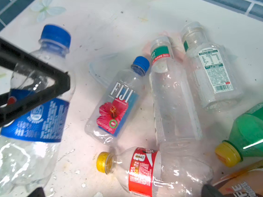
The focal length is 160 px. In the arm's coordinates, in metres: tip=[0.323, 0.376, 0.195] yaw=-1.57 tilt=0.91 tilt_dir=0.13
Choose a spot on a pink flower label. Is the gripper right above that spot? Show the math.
Pink flower label: pixel (116, 105)
Where the gripper would land: (135, 188)
Gap right in the image ≈ -0.025 m
Gap up in the image ≈ 0.112 m
Image right, in the arm's axes = (cos(yaw), sin(yaw)) = (cos(-1.57), sin(-1.57)) = (0.001, -1.000)
Image up, in the arm's axes = (-sin(yaw), cos(yaw)) = (1.000, 0.001)
Move = gap right × image right + gap up × image up = -0.025 × (0.001, -1.000) + 0.112 × (1.000, 0.001) = (0.112, 0.025) m
Target = tip + move = (0.323, 0.376) + (0.112, 0.025) = (0.435, 0.401) m
Distance to move = √(0.112² + 0.025²) = 0.115 m
Lined up (within 0.02 m)? 0.115 ≥ 0.02, so no
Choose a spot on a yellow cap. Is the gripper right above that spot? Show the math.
Yellow cap: pixel (228, 153)
Where the gripper would land: (135, 188)
Gap right in the image ≈ 0.128 m
Gap up in the image ≈ 0.038 m
Image right, in the arm's axes = (cos(yaw), sin(yaw)) = (cos(-1.57), sin(-1.57)) = (0.001, -1.000)
Image up, in the arm's axes = (-sin(yaw), cos(yaw)) = (1.000, 0.001)
Move = gap right × image right + gap up × image up = 0.128 × (0.001, -1.000) + 0.038 × (1.000, 0.001) = (0.038, -0.128) m
Target = tip + move = (0.323, 0.376) + (0.038, -0.128) = (0.361, 0.248) m
Distance to move = √(0.038² + (-0.128)²) = 0.134 m
Lined up (within 0.02 m)? 0.134 ≥ 0.02, so no
